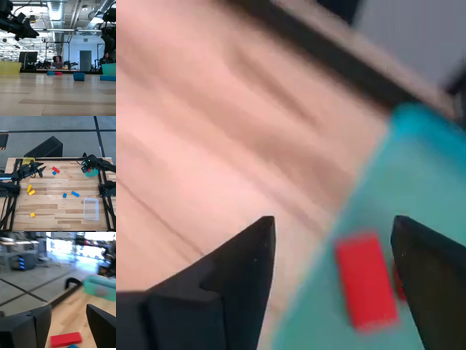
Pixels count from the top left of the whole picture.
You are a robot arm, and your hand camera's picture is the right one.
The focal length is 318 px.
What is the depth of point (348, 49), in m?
0.264
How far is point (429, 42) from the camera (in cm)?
29.9
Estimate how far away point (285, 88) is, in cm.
26.4
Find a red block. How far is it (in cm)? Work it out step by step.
Location: (365, 280)
Edges: (343, 288), (388, 277)
Size in pixels = √((388 - 343)² + (288 - 277)²) = 46 px
Real size ≈ 3.2 cm
Depth = focal length · real size / size in pixels = 318 · 3.2 / 46 = 22.1 cm
